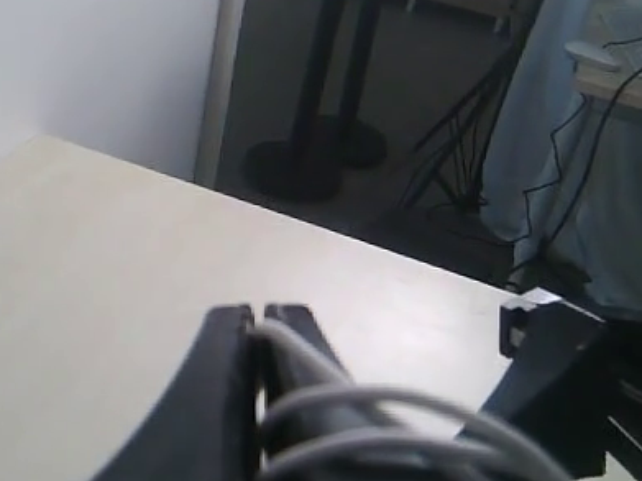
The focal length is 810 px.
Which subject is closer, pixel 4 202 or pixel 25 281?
pixel 25 281

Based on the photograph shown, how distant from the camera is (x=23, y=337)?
2.189 ft

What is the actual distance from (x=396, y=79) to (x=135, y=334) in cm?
283.0

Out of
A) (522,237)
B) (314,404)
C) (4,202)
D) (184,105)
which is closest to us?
(314,404)

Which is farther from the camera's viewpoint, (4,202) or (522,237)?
(522,237)

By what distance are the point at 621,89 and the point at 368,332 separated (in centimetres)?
99.0

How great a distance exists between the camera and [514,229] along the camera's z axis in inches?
91.52

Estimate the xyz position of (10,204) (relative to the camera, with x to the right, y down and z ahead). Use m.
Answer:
(-0.322, -0.036, 0.819)

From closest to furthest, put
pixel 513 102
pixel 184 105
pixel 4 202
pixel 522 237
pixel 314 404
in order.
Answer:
pixel 314 404 → pixel 4 202 → pixel 184 105 → pixel 522 237 → pixel 513 102

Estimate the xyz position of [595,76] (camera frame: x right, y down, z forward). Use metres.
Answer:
(0.514, -0.311, 1.557)

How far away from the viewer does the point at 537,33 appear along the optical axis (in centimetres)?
216.4

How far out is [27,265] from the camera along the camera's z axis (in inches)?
29.25

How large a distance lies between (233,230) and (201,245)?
0.05 meters

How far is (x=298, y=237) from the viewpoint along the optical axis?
875 mm

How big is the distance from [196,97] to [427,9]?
9.892 ft

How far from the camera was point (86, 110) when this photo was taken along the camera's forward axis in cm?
104.2

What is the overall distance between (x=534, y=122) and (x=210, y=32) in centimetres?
112.8

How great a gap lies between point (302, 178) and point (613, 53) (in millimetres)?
1055

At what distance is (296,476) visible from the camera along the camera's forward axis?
0.254 feet

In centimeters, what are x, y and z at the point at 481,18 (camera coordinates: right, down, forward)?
(83.7, -115.5, 420.8)

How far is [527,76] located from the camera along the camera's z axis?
2197 millimetres

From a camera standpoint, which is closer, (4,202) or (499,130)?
(4,202)

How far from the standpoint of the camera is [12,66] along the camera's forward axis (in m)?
0.84
